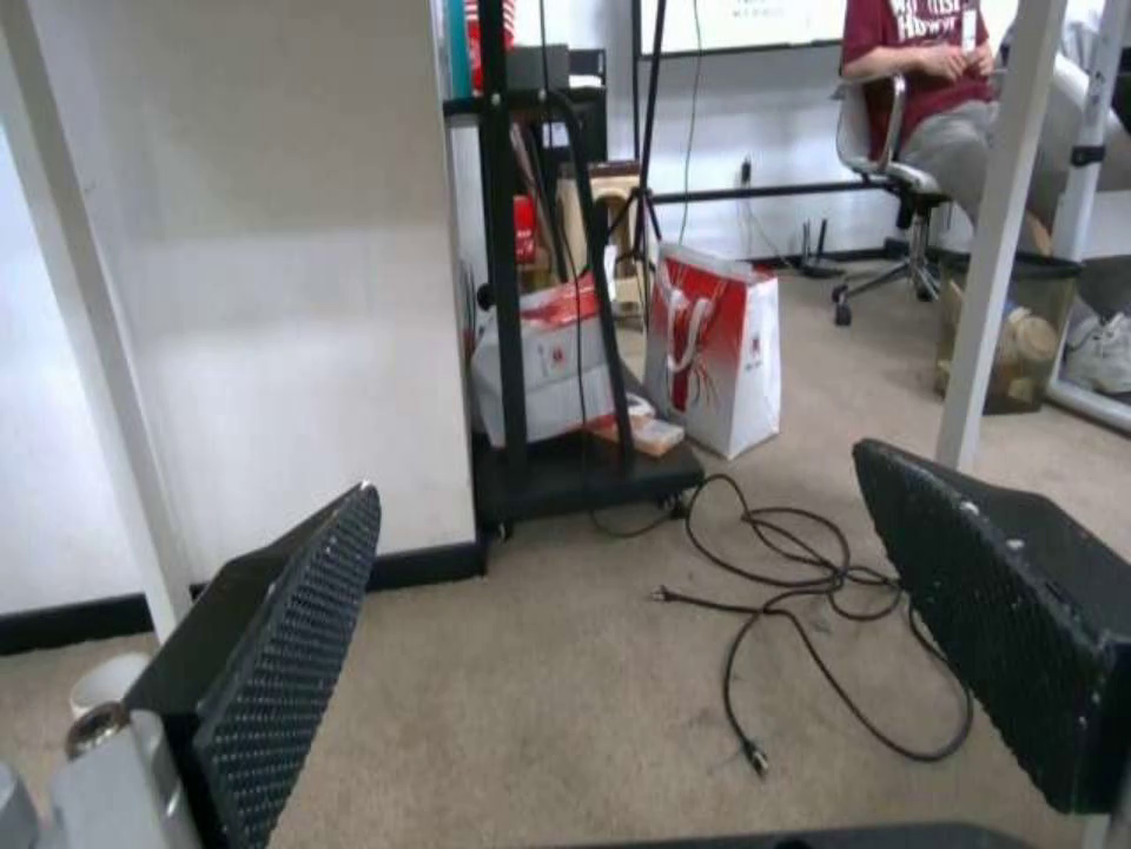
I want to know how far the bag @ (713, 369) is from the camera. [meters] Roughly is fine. 1.23
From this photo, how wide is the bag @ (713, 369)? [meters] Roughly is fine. 0.30
